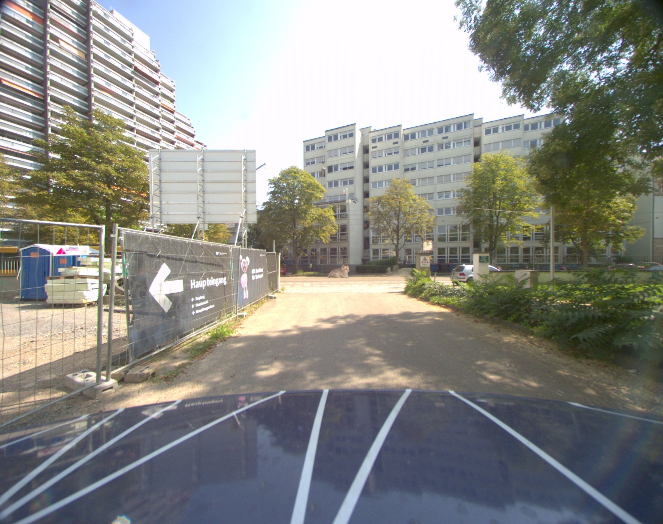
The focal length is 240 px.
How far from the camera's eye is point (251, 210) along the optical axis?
11555 millimetres

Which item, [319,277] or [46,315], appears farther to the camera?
[319,277]

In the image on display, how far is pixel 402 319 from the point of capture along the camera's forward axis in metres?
6.96

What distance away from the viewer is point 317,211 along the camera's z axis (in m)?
33.4

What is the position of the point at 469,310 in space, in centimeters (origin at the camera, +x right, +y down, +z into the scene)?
(380, 133, 680)

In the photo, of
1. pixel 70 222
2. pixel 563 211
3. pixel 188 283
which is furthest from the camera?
pixel 70 222

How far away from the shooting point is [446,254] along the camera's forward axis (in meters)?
41.9

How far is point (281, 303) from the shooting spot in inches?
383

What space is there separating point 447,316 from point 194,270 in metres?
6.73

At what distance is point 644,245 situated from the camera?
4141cm

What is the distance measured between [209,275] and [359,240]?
39226 mm

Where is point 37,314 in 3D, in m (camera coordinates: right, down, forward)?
(-9.85, 1.76, 7.94)

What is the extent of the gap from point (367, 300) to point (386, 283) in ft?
31.8

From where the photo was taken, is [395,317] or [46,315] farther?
[46,315]

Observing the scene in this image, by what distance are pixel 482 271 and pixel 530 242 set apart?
39202mm

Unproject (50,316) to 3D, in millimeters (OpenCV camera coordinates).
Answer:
(-9186, 1785, 7733)

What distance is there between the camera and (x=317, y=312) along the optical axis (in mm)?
8115

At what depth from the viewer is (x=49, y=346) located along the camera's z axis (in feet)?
16.5

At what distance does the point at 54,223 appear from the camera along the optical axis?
29.3 metres

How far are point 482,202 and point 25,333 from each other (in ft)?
129

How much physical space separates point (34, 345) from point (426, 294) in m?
11.1

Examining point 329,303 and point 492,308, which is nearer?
point 492,308

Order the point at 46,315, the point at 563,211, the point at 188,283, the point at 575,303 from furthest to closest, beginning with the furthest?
1. the point at 46,315
2. the point at 563,211
3. the point at 188,283
4. the point at 575,303
